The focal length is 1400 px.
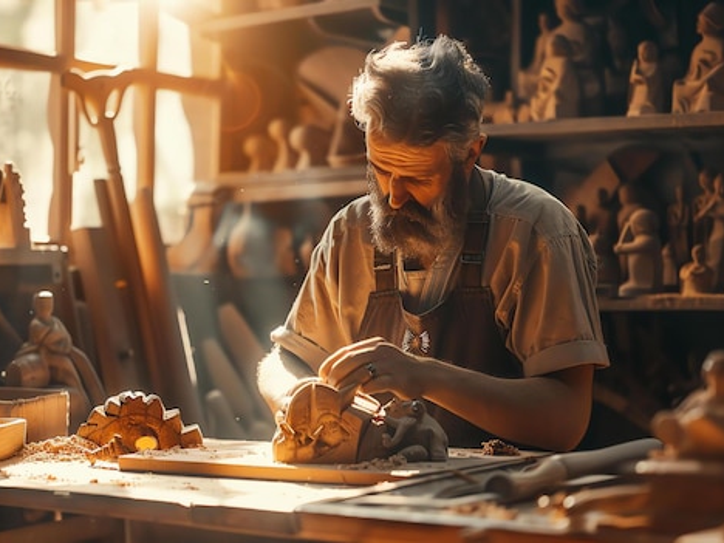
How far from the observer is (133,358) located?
21.3 ft

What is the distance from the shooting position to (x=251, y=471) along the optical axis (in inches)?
128

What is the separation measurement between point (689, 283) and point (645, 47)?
3.47 ft

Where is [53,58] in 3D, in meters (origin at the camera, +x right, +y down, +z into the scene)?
(-1.48, -1.02, 6.67)

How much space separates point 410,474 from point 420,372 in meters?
0.57

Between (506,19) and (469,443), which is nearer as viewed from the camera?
(469,443)

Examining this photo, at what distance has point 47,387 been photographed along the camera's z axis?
5.25m

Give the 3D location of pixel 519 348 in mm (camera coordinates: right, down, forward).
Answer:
(449, 221, 3999)

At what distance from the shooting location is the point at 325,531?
8.26 feet

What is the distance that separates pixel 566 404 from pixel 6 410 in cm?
155

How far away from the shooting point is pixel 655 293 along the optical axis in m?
6.07

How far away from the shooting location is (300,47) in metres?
7.83

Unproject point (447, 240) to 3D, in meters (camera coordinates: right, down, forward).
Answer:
(0.25, -0.09, 4.06)

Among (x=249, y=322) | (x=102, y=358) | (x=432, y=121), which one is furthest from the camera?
(x=249, y=322)

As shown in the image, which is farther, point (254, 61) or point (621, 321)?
point (254, 61)

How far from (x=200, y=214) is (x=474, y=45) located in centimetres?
184

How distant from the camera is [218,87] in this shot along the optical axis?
7.81 m

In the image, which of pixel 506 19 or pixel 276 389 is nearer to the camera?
pixel 276 389

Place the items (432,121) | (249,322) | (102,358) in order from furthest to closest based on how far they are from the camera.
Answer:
(249,322)
(102,358)
(432,121)

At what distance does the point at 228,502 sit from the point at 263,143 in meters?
4.91

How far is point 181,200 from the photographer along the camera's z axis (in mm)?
7767

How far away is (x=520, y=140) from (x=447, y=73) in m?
2.59

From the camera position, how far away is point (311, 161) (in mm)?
7298
